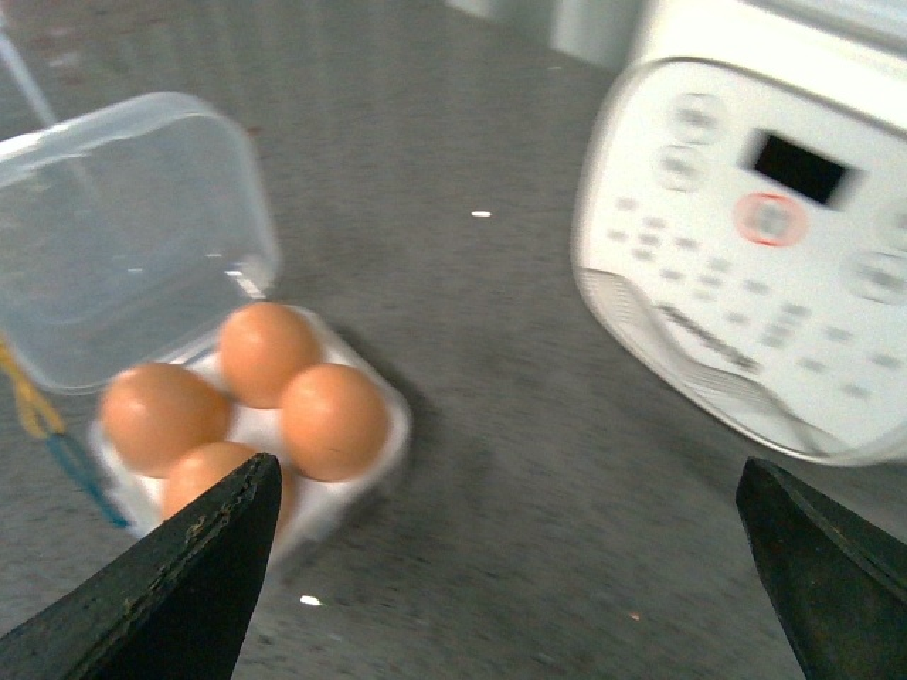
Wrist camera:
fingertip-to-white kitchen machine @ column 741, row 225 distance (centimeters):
14.4
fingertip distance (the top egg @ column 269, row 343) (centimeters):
15.4
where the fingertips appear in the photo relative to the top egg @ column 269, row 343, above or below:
below
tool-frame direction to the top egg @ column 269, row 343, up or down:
down
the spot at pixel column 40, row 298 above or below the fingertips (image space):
above
